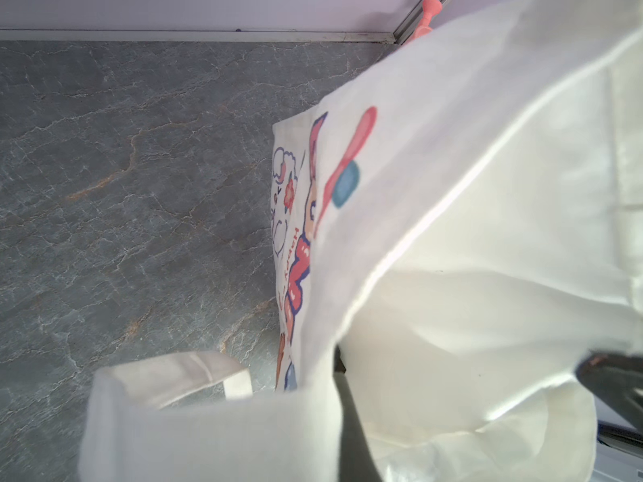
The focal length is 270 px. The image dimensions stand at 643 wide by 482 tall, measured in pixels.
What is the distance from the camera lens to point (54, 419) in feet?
0.97

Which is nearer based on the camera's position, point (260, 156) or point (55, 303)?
point (55, 303)

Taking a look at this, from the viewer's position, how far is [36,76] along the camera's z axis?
331mm

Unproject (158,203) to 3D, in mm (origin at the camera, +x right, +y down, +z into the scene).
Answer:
(-226, -48, 373)

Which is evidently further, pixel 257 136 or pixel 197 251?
pixel 257 136

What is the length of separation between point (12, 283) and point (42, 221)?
0.07 meters

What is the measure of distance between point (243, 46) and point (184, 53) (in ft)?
0.33

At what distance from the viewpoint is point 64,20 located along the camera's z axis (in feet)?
1.15

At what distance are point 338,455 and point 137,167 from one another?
16.64 inches

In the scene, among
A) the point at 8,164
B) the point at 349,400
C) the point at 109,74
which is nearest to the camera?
the point at 349,400

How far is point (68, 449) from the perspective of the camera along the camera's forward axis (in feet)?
0.98

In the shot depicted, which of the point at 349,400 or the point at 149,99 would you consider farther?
the point at 149,99

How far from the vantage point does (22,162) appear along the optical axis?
1.029 ft

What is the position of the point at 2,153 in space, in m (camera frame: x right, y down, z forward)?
(-0.367, -0.094, 0.306)

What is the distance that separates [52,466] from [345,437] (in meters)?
0.41

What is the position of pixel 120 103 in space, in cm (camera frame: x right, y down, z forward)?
(-27.8, -17.9, 37.0)

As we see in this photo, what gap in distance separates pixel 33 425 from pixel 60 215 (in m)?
0.22

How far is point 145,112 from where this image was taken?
15.09 inches

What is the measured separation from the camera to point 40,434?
28.9cm

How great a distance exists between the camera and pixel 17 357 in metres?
0.29

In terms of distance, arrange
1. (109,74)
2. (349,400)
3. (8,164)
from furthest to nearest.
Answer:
(109,74)
(8,164)
(349,400)

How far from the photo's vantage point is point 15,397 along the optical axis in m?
0.28

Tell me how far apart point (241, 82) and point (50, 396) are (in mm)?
474
